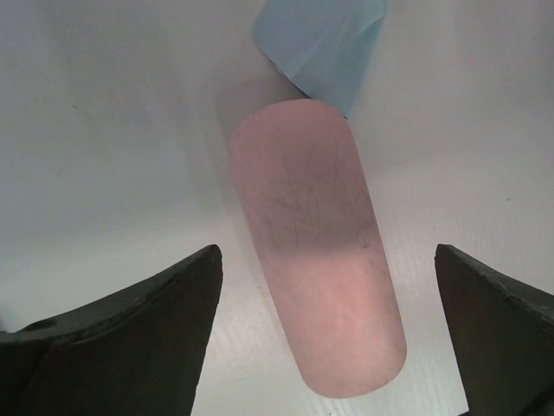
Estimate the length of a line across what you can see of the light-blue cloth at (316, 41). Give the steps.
Real span ≈ 5.9 cm
Edge pixels: (256, 21), (370, 59)
Span in pixels = √((370 - 256)² + (59 - 21)²) = 120 px
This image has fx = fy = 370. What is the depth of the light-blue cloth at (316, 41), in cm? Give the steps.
Depth = focal length · real span / span in pixels = 370 · 5.9 / 120 = 18.2 cm
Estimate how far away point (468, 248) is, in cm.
23.2
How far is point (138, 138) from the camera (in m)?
0.181
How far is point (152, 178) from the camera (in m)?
0.186
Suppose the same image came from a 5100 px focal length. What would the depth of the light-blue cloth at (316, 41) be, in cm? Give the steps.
Depth = focal length · real span / span in pixels = 5100 · 5.9 / 120 = 250.8 cm
